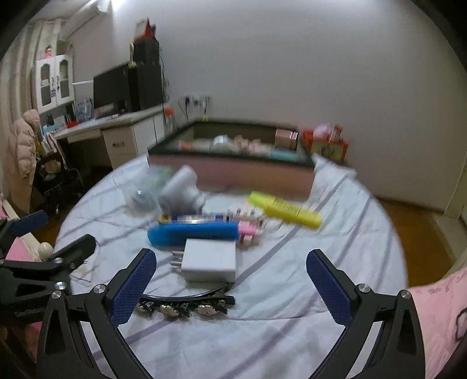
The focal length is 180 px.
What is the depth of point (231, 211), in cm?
20.4
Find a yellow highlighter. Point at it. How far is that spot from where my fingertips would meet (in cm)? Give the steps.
Where the fingertips would meet: at (231, 249), depth ~ 12.9 cm
Yellow highlighter: at (274, 207), depth ~ 22.6 cm
Forward = object depth - fingertip depth = 22.6 - 12.9 = 9.7 cm
Right of the fingertips ~ 5.6 cm
Down from the fingertips ~ -2.7 cm
Distance = sqrt(forward**2 + right**2 + down**2) = sqrt(9.7**2 + 5.6**2 + (-2.7)**2) = 11.5 cm
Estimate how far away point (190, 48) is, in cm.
100.3
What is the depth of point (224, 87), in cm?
117.5
